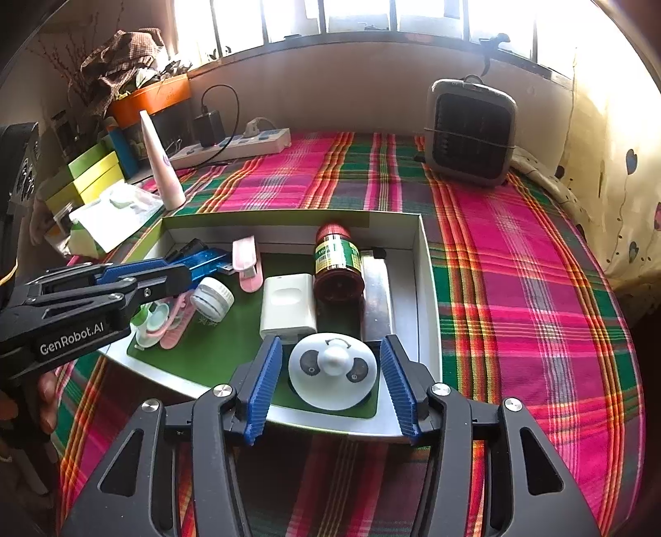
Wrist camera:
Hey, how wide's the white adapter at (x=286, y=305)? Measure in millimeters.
32 mm
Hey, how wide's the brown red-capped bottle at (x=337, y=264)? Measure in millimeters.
28 mm
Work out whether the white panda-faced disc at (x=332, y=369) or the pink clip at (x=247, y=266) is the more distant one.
The pink clip
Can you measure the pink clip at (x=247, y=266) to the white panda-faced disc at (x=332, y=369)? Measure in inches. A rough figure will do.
4 in
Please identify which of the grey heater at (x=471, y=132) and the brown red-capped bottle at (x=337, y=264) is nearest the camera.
The brown red-capped bottle
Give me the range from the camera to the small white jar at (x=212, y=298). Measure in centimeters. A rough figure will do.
15 cm
